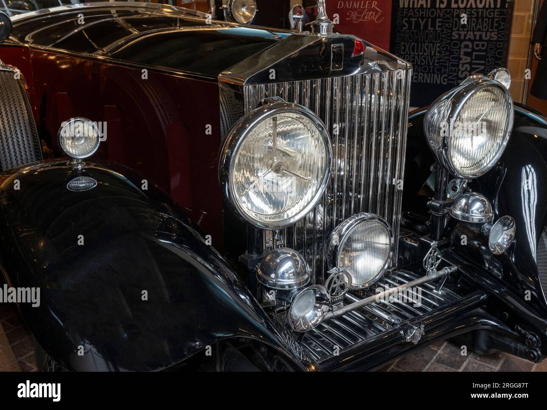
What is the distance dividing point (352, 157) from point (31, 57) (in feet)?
5.97

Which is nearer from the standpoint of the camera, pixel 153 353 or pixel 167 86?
pixel 153 353

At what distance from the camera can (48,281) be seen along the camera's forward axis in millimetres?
1315

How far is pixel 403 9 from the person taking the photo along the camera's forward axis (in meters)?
6.02

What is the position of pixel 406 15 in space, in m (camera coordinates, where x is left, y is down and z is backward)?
(-1.44, -2.06, -6.01)

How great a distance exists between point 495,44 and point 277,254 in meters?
4.67

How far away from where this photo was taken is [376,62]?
1925 mm

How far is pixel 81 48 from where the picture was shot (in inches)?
97.2

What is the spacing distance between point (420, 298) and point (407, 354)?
265 mm

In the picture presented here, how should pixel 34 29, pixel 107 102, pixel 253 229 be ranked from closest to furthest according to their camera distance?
pixel 253 229 < pixel 107 102 < pixel 34 29

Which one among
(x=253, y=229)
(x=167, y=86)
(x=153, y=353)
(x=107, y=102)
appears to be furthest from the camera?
(x=107, y=102)

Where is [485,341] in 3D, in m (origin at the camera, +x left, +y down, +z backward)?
(-0.84, 0.54, -2.20)

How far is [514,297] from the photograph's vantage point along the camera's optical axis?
2028mm

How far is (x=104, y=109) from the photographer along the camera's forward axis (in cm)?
238

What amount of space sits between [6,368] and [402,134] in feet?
5.88

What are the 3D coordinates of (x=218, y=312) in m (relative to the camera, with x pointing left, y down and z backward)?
(0.13, 0.26, -1.35)

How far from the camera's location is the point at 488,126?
204 centimetres

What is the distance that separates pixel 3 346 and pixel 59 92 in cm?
120

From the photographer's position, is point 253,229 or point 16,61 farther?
point 16,61

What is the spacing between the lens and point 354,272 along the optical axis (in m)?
1.91

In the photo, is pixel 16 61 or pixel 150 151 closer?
pixel 150 151

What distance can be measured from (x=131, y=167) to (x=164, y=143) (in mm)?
316

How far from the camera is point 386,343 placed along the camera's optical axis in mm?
1763
